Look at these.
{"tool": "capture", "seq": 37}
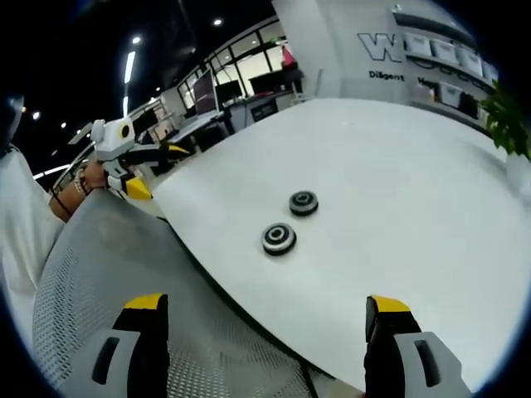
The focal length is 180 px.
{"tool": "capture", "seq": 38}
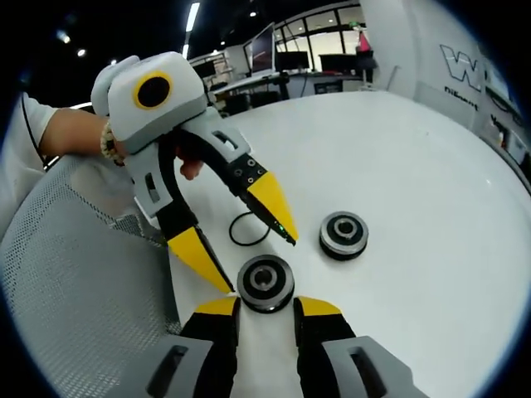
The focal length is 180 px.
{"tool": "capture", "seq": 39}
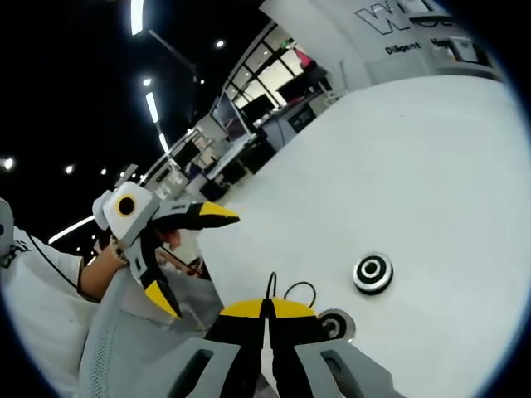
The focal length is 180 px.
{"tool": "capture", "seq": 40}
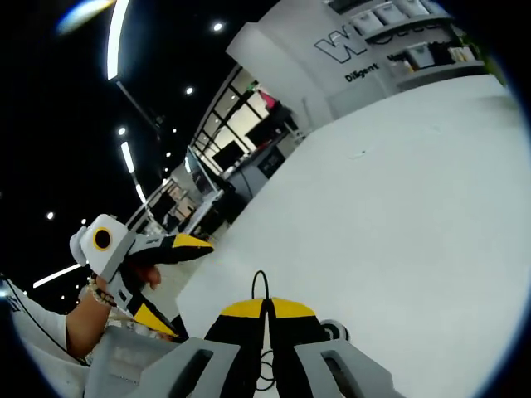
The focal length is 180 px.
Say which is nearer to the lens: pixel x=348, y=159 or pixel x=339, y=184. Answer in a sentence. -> Checking pixel x=348, y=159 against pixel x=339, y=184, the one with less depth is pixel x=339, y=184.
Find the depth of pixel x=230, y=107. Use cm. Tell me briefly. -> Pixel x=230, y=107 sits 327 centimeters from the camera.
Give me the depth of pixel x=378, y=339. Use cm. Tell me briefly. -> The image puts pixel x=378, y=339 at a depth of 11 centimeters.
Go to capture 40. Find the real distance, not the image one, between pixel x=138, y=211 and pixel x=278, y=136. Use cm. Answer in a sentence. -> The segment joining pixel x=138, y=211 and pixel x=278, y=136 has a length of 423 centimeters.
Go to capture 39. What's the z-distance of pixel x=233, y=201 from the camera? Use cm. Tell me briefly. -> Pixel x=233, y=201 is at a depth of 59 centimeters.
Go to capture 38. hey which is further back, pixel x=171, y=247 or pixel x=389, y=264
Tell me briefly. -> For pixel x=171, y=247 versus pixel x=389, y=264, the deeper object is pixel x=389, y=264.
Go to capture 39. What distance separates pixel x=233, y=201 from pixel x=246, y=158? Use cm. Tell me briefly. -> The distance separating pixel x=233, y=201 and pixel x=246, y=158 is roughly 224 centimeters.
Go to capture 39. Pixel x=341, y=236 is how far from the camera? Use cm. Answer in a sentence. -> The estimated depth of pixel x=341, y=236 from the camera is 22 centimeters.
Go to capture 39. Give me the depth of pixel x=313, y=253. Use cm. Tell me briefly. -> The image puts pixel x=313, y=253 at a depth of 23 centimeters.
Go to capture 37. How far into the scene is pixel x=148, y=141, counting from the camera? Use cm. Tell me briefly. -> Along the camera's viewing axis, pixel x=148, y=141 is 265 centimeters out.
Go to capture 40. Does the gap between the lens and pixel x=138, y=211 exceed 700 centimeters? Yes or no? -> No
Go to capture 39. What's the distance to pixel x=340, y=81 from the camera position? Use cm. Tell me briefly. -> Pixel x=340, y=81 is at a depth of 162 centimeters.
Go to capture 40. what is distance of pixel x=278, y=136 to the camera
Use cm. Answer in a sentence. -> The distance from the camera to pixel x=278, y=136 comes out to 226 centimeters.
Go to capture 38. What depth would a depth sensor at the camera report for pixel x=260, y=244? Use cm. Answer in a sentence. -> The distance from the camera to pixel x=260, y=244 comes out to 16 centimeters.
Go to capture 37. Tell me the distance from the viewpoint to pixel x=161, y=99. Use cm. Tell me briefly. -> The scene depth at pixel x=161, y=99 is 343 centimeters.
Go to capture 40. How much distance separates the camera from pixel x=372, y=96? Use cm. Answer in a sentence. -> Relative to the camera, pixel x=372, y=96 sits at a depth of 76 centimeters.
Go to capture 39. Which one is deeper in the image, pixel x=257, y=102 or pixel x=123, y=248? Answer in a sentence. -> Of pixel x=123, y=248 and pixel x=257, y=102, the one farther from the camera is pixel x=257, y=102.
